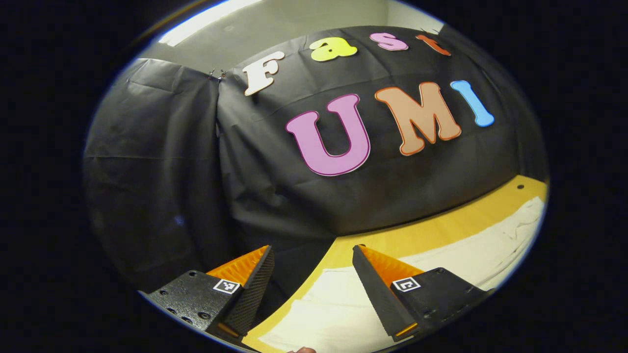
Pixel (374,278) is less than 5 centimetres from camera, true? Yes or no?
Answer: no
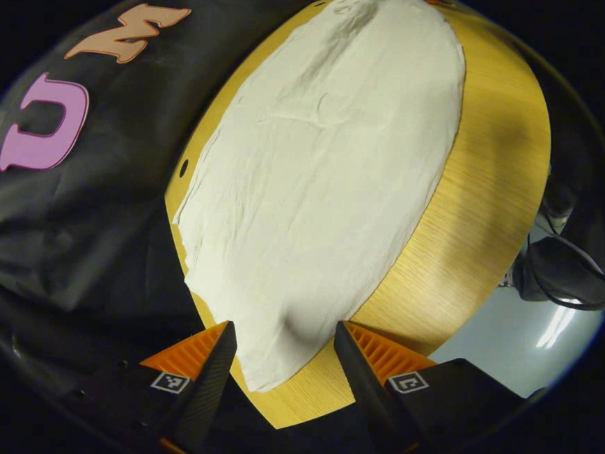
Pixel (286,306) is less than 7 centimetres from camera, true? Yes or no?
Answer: no
